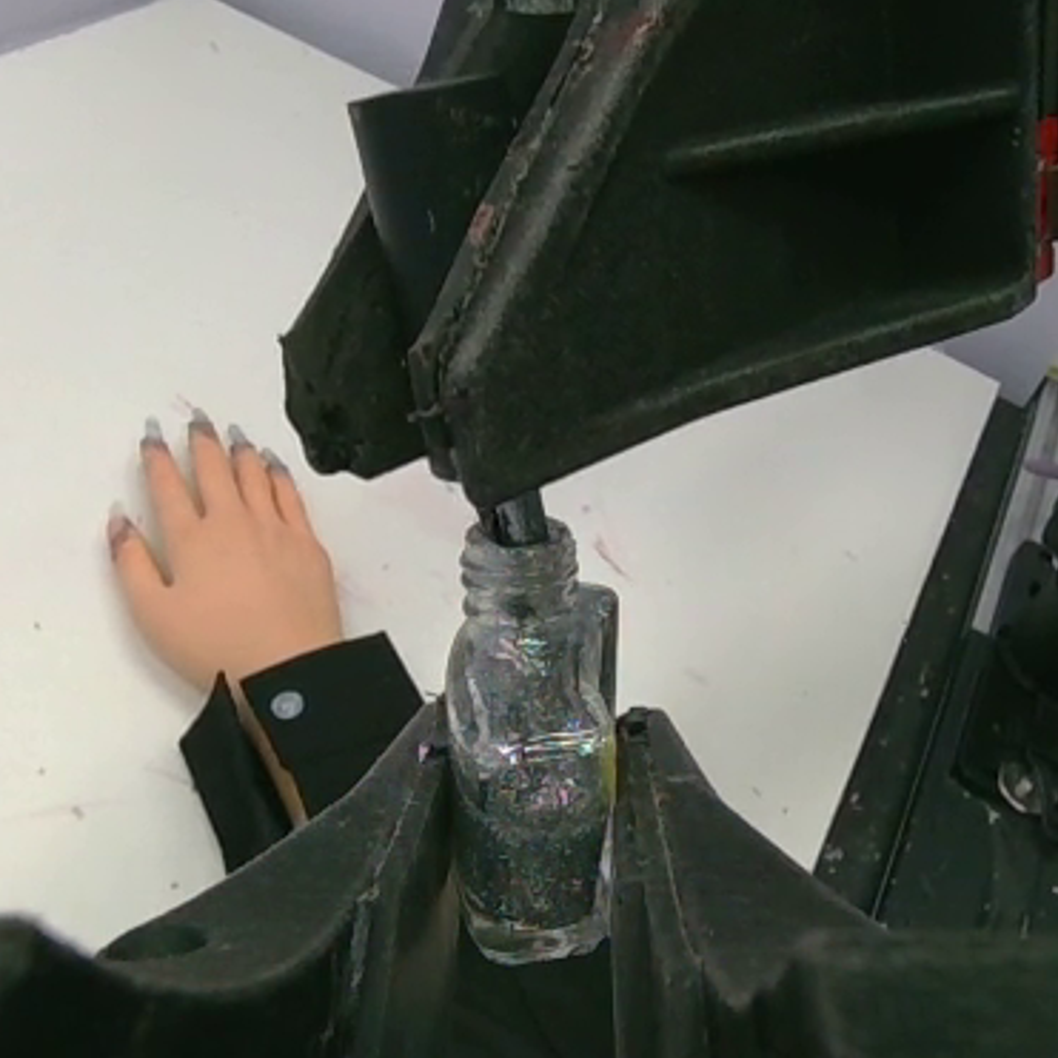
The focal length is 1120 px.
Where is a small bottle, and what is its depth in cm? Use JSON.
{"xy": [529, 680], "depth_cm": 11.9}
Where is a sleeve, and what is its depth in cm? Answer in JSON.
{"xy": [335, 708], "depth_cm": 42.9}
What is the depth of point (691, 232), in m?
0.102
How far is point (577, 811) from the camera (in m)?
0.119
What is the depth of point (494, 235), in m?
0.094
